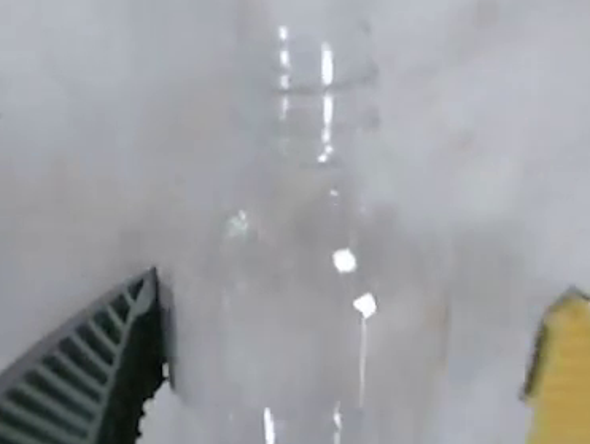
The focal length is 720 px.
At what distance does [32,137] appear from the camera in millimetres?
119

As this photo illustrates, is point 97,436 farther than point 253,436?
No

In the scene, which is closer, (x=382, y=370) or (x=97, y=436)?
(x=97, y=436)

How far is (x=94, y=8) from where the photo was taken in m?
0.111

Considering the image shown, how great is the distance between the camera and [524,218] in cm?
13.1

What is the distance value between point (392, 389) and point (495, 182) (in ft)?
0.137

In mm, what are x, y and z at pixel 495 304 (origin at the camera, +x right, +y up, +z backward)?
(36, -15, -137)

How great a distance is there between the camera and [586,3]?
11.7cm

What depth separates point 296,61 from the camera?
4.60 inches

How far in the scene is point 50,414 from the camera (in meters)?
0.093

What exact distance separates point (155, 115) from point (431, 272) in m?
0.056

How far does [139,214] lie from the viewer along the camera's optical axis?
0.411 feet

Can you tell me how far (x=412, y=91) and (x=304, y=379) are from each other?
0.180 feet

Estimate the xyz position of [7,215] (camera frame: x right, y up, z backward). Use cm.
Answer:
(-5.1, 0.1, -12.4)

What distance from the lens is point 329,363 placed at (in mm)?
133

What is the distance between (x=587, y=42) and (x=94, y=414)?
0.310 ft
